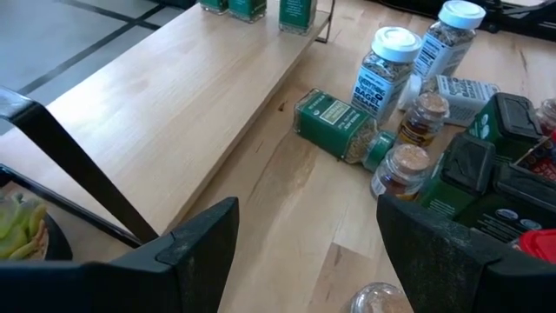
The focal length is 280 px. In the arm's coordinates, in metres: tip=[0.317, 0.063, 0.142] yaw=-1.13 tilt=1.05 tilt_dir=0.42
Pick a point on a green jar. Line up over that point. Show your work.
Green jar: pixel (514, 209)
Spot straight below the gripper: (287, 304)
Error right in the image ≈ 0.164 m
Error up in the image ≈ 0.047 m
Image right, in the arm's axes = (cos(yaw), sin(yaw)) = (cos(-1.13), sin(-1.13)) = (0.427, -0.904)
Image up, in the arm's axes = (-sin(yaw), cos(yaw)) = (0.904, 0.427)
Move = error right · image right + error up · image up = 0.164 · (0.427, -0.904) + 0.047 · (0.904, 0.427) = (0.113, -0.128) m
Target = tip + move = (0.317, 0.063) + (0.113, -0.128) = (0.430, -0.065) m
Distance to move = √(0.113² + (-0.128)²) = 0.171 m
Lined up already (within 0.02 m)? 0.171 ≥ 0.02, so no
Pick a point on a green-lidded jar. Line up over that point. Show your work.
Green-lidded jar: pixel (505, 125)
Spot straight below the gripper: (287, 304)
Error right in the image ≈ 0.185 m
Error up in the image ≈ 0.121 m
Image right, in the arm's axes = (cos(yaw), sin(yaw)) = (cos(-1.13), sin(-1.13)) = (0.427, -0.904)
Image up, in the arm's axes = (-sin(yaw), cos(yaw)) = (0.904, 0.427)
Move = error right · image right + error up · image up = 0.185 · (0.427, -0.904) + 0.121 · (0.904, 0.427) = (0.188, -0.116) m
Target = tip + move = (0.317, 0.063) + (0.188, -0.116) = (0.505, -0.053) m
Distance to move = √(0.188² + (-0.116)²) = 0.221 m
Lined up already (within 0.02 m)? 0.221 ≥ 0.02, so no
